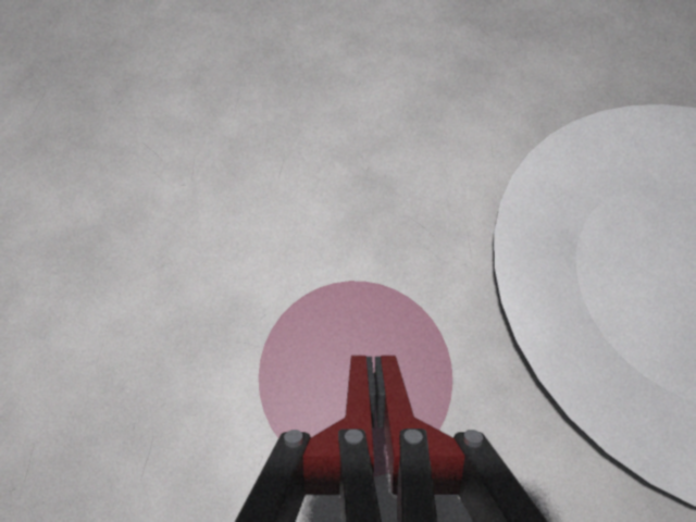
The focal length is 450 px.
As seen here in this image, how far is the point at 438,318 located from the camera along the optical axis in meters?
0.255

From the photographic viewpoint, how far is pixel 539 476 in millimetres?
222

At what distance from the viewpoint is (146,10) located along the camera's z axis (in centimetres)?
36.2

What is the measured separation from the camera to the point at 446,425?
0.760 feet

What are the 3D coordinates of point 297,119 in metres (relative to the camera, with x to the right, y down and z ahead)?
(-0.036, -0.100, 0.315)

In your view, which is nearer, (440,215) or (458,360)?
(458,360)

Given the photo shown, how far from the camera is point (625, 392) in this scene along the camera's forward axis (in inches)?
9.02

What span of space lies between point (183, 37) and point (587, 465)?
39.3 centimetres

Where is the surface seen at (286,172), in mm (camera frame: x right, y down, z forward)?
(-41, -59, 297)

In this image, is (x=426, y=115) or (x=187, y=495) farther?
(x=426, y=115)

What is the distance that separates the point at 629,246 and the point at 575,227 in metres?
0.033

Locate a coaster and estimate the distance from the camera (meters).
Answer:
[326, 345], 0.245 meters

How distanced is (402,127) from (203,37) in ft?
0.576

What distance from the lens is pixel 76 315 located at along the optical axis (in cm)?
25.6

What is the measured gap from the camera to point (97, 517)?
215mm

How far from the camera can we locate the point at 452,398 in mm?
237

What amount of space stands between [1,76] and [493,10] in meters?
0.382

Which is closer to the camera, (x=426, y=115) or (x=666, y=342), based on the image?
(x=666, y=342)
